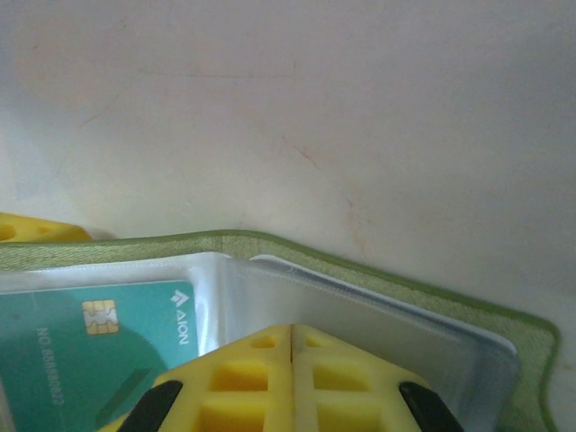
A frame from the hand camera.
Operator: How far away does the spot at (508, 27) sit from the point where this was shot?
Options: 6.1 cm | 3.7 cm
Robot: 6.1 cm
Operator: Please report the distance between the lens and the spot at (258, 57).
Options: 9.2 cm | 73.6 cm | 36.8 cm | 18.4 cm
Robot: 9.2 cm
Operator: Is the spot at (458, 122) less than 3 cm away from where the picture was taken?
Options: No | Yes
Robot: No
Operator: How far away does the spot at (391, 186) sit from the point where this was shot?
Options: 4.8 cm | 8.0 cm
Robot: 8.0 cm
Operator: Can you estimate how far the spot at (45, 397) is from the spot at (279, 59)?
Options: 26.7 cm | 18.3 cm | 12.5 cm
Robot: 12.5 cm
